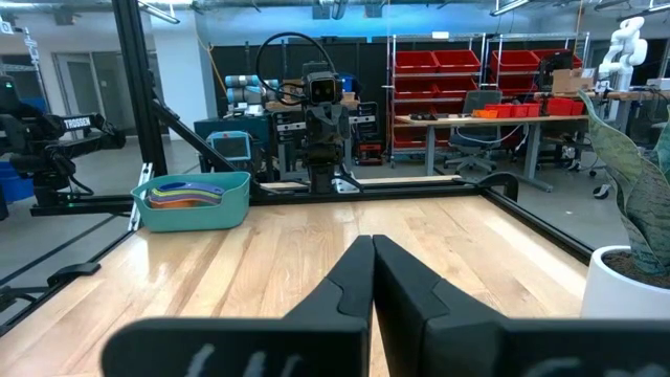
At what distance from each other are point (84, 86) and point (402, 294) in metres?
5.586

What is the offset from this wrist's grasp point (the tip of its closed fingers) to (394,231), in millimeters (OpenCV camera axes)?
(90, 51, 470)

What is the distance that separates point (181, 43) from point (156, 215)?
461.3cm

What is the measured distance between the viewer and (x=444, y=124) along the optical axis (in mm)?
3081

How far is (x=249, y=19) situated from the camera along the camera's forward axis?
4462 millimetres

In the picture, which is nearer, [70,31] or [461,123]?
[461,123]

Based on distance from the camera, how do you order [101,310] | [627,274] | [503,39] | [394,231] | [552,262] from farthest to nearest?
1. [503,39]
2. [394,231]
3. [552,262]
4. [101,310]
5. [627,274]

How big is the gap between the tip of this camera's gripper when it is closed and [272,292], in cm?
33.9

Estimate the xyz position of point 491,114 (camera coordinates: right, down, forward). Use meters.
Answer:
(1.455, -0.716, 3.149)

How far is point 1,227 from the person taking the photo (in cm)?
283.7

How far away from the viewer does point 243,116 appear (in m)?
2.596

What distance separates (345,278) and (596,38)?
5612mm

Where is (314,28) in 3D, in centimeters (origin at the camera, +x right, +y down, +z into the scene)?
(-27.5, -214.1, 444.8)

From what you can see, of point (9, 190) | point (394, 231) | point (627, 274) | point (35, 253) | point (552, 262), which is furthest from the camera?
point (9, 190)

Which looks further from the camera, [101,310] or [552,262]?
[552,262]

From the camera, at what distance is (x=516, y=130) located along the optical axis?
350.9cm

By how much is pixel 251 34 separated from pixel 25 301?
465.7cm

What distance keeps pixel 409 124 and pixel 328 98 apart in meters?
2.768

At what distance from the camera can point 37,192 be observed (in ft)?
2.296

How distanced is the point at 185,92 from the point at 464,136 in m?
3.562

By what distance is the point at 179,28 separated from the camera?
436.8cm

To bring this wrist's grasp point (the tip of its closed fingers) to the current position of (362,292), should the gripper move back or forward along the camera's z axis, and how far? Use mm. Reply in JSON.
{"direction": "back", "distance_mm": 42}

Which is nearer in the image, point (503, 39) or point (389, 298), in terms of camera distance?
point (389, 298)

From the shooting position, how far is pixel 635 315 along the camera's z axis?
0.297 metres

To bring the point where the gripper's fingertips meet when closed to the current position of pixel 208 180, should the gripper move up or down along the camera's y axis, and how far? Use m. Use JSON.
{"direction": "up", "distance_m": 0.040}

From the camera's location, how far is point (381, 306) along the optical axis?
0.087 m

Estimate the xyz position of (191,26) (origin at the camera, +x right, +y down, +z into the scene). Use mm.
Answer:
(-1874, -2137, 4367)
